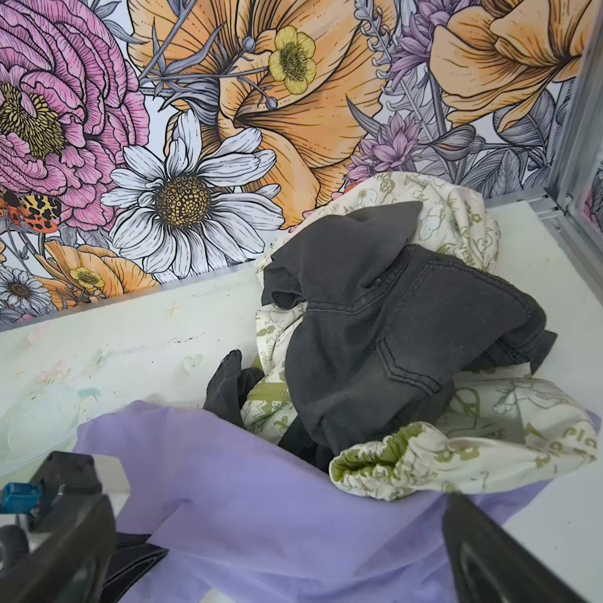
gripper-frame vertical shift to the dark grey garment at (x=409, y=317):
43 millimeters down
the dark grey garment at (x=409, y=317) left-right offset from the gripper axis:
118 millimeters to the right
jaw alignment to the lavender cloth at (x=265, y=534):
7 millimeters to the left, then 173 millimeters down
